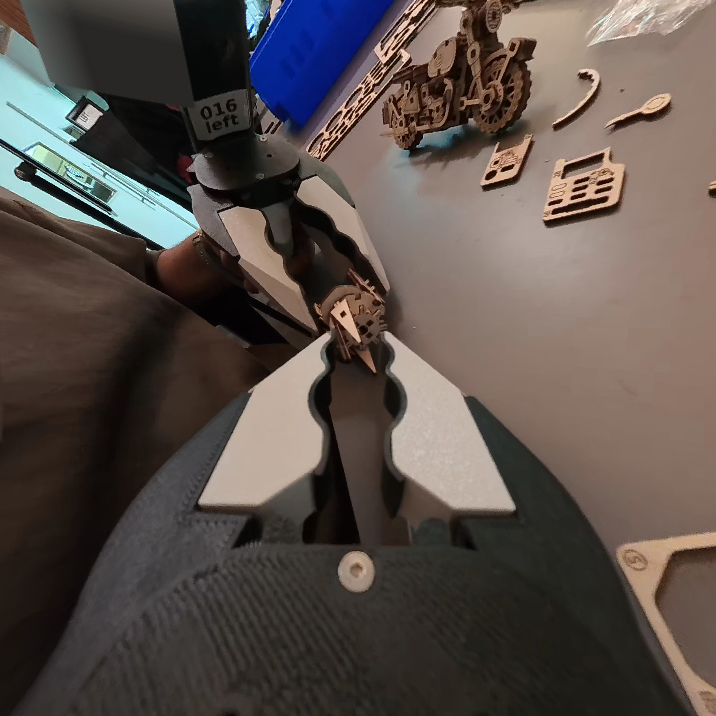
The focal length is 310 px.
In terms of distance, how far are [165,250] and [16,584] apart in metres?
0.346

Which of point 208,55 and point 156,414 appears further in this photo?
point 156,414

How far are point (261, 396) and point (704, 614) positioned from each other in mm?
128

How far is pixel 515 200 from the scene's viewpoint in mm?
167

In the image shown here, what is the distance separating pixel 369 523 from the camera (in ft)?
0.484

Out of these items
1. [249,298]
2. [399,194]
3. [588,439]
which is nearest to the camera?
[588,439]

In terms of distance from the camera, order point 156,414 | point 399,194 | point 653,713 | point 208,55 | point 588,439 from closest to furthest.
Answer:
point 653,713 < point 588,439 < point 208,55 < point 156,414 < point 399,194

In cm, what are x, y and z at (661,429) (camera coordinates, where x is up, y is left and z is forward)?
(-2.2, -9.4, 9.4)

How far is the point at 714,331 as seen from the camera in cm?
9.5

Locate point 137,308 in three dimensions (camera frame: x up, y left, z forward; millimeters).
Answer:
(43, 192, 267)

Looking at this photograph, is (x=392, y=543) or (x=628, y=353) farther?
(x=392, y=543)

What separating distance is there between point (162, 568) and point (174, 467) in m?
0.022

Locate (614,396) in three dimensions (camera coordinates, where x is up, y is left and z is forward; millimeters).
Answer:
(-14, -88, 105)

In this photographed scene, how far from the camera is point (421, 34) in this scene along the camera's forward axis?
0.344 meters

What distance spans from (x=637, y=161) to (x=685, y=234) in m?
0.045

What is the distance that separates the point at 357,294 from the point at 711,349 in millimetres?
136

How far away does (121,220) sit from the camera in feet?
12.538

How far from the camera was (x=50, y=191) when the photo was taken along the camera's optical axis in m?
0.698

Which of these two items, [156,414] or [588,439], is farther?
[156,414]

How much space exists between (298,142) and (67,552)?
23.23 inches

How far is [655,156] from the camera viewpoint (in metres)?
0.127

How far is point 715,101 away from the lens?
0.395ft

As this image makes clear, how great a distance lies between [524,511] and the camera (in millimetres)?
63
